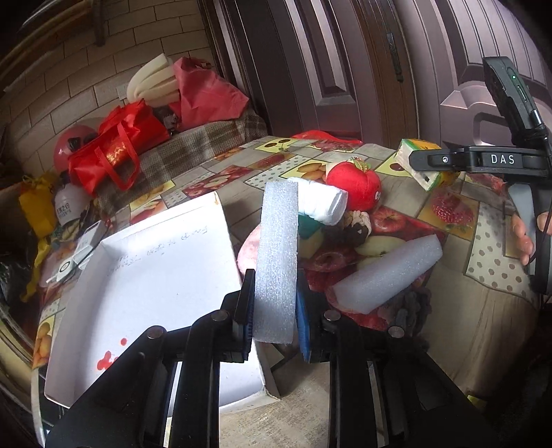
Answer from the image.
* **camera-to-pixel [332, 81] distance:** 67.5 cm.
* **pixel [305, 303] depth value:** 8.7 cm.
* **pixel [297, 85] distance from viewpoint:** 81.6 cm.
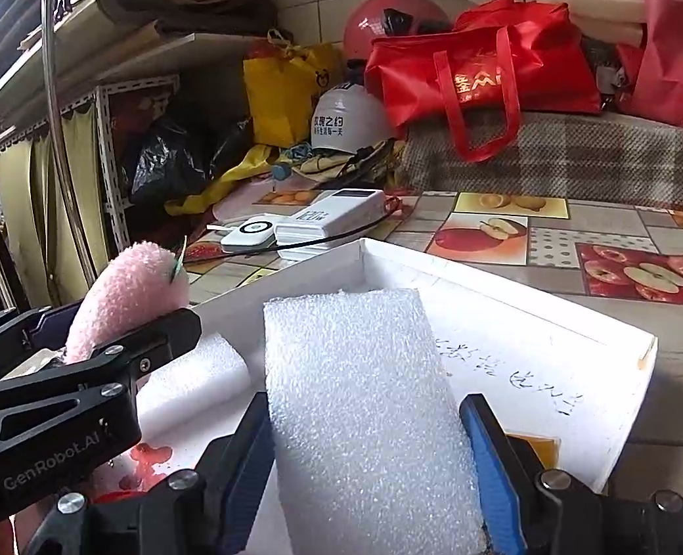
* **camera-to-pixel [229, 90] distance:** 110.8 cm.
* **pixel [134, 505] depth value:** 7.0 cm.
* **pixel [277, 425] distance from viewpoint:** 10.8 cm.
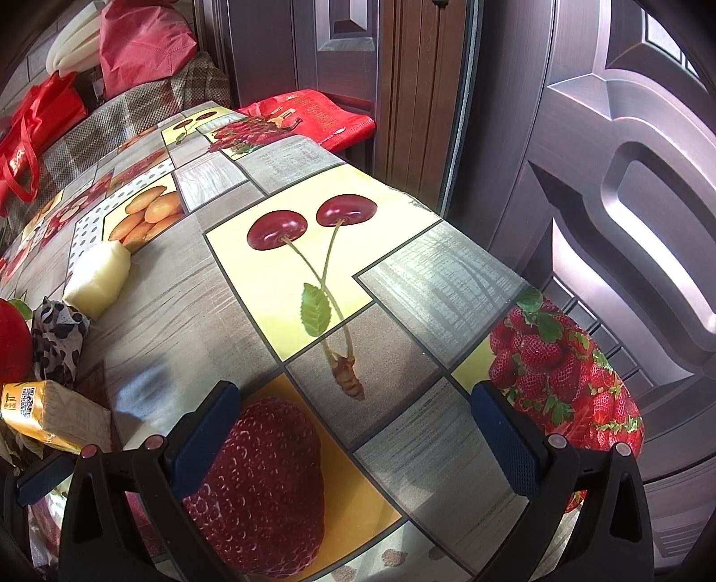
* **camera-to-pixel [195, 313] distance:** 13.3 cm.
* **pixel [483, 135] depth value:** 31.8 cm.
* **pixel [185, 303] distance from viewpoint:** 13.7 cm.
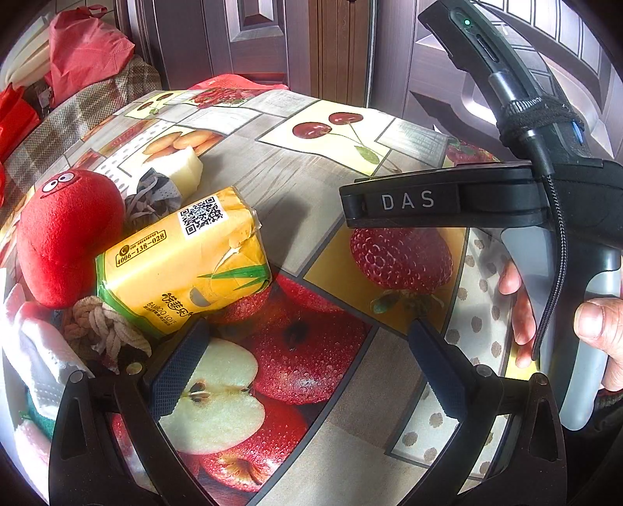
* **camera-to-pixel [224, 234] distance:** 8.8 cm.
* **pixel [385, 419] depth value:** 8.6 cm.
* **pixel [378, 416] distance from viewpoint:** 8.7 cm.
